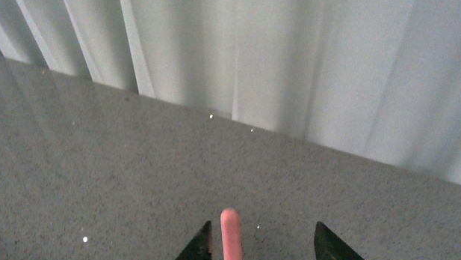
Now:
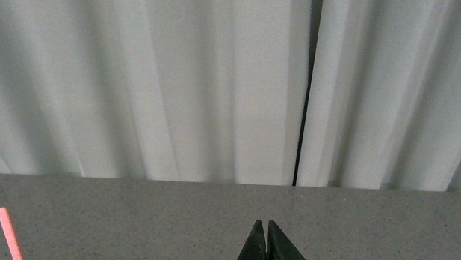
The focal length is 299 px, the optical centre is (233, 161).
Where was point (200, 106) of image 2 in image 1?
[456, 53]
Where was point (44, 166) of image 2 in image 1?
[191, 97]
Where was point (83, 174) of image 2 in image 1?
[235, 118]
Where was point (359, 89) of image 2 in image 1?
out of view
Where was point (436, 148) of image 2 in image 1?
out of view
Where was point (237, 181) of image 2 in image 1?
[452, 177]
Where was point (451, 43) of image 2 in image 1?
out of view
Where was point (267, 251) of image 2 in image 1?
on the gripper
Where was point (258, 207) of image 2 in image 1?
out of view
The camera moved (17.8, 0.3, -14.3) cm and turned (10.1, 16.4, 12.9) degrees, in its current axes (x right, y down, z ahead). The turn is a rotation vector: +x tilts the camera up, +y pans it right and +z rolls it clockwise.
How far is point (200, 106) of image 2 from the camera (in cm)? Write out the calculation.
Match in image 1: (456, 53)
Lens distortion: small
With the camera's turn undone = (456, 53) rotated by (-10.1, -16.4, -12.9) degrees = (319, 90)
Parallax in x = 319 - 200 = 119 px
Pixels from centre = 319 - 233 = 86 px
Depth = (focal length * move right - pixels from centre * move ahead) / parallax = (299 * 17.8 - 86 * (-14.3)) / 119 = (5322.2 - (-1229.8)) / 119 = 6552 / 119 = 55.1 cm
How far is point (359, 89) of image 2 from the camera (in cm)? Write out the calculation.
Match in image 1: out of view, so can't triangulate
Depth ≈ 53.4 cm
